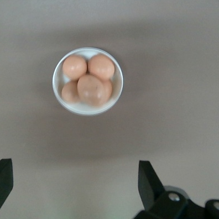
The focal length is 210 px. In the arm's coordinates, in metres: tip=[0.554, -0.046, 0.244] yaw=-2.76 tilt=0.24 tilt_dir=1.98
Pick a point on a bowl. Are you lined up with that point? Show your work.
Bowl: at (115, 98)
Going straight down, the gripper lands at: (82, 83)
Offset right in the picture ≈ 0.057 m
Offset up in the picture ≈ -0.036 m
Picture right, in the arm's axes = (cos(yaw), sin(yaw)) = (cos(-2.76), sin(-2.76)) = (-0.928, -0.372)
Picture up, in the arm's axes = (-sin(yaw), cos(yaw)) = (0.372, -0.928)
Move = offset right × picture right + offset up × picture up = 0.057 × (-0.928, -0.372) + (-0.036) × (0.372, -0.928) = (-0.066, 0.012) m
Target = tip + move = (0.554, -0.046) + (-0.066, 0.012) = (0.488, -0.034) m
Length of the move = √((-0.066)² + 0.012²) = 0.067 m
Lined up (within 0.02 m)? 0.067 ≥ 0.02, so no
